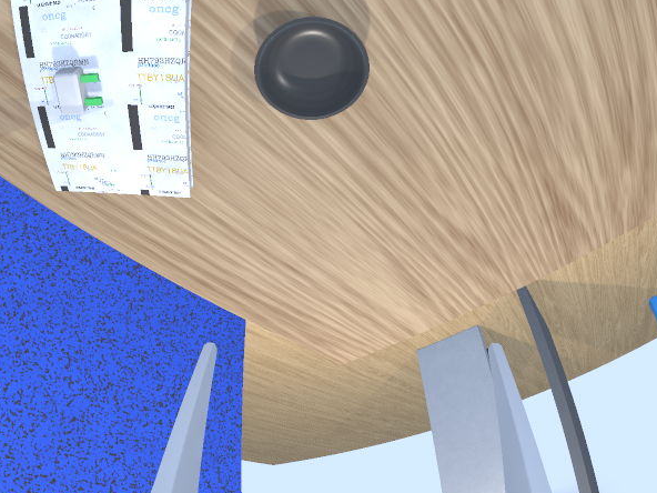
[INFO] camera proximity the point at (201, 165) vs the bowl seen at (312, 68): bowl seen at (312, 68)
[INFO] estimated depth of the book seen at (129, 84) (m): 0.268
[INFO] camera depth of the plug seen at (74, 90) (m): 0.247
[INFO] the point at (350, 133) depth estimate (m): 0.344
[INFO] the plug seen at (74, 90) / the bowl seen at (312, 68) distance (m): 0.196
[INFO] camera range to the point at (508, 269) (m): 0.523
